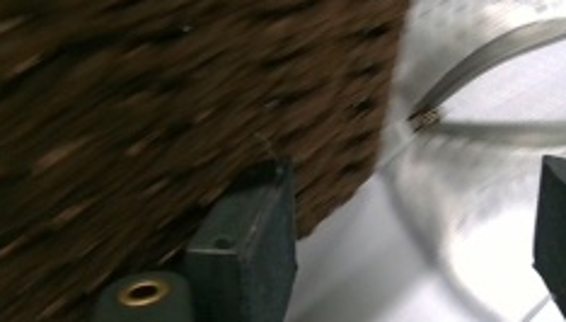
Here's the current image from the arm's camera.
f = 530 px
Query: Measured from the camera, is the point at x=465, y=303 farther than the point at x=153, y=173?
Result: Yes
Query: Which is more close to camera, the point at x=395, y=303 or the point at x=284, y=182?
Result: The point at x=284, y=182
Query: Give the depth of the point at x=455, y=303 relative to the camera. [cm]
Result: About 14.0 cm
